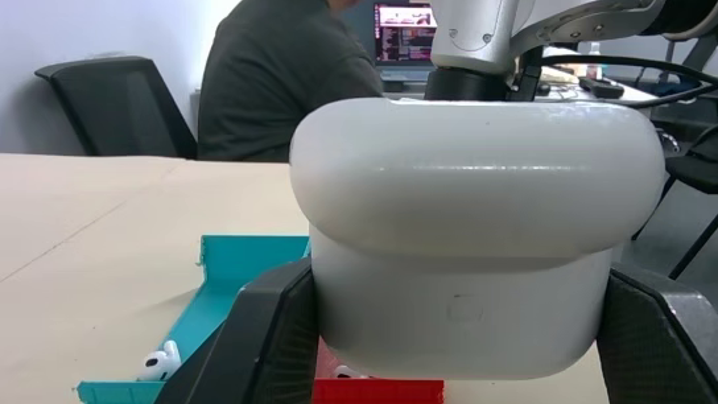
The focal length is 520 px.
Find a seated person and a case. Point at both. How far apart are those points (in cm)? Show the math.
Seated person: at (297, 56), depth ~ 89.8 cm
Case: at (474, 240), depth ~ 7.4 cm
Offset across the image ~ 39.1 cm
Depth offset = 89.8 - 7.4 = 82.4 cm
Straight-line distance = sqrt(offset across the image**2 + depth offset**2) = sqrt(39.1**2 + 82.4**2) = 91.2 cm
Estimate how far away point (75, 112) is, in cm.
83.2
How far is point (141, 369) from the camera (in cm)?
25.1
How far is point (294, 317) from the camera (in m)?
0.079
